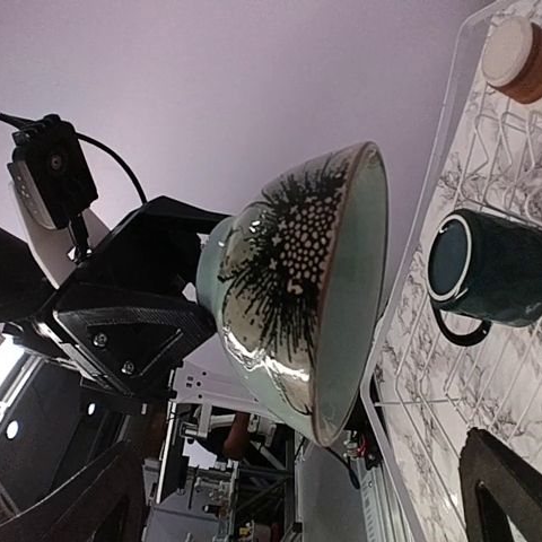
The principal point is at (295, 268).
1. Give the vector from the gripper fingertips to the cup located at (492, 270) in m, in the camera frame with x right, y down, z forward.
(0.137, -0.050, 0.155)
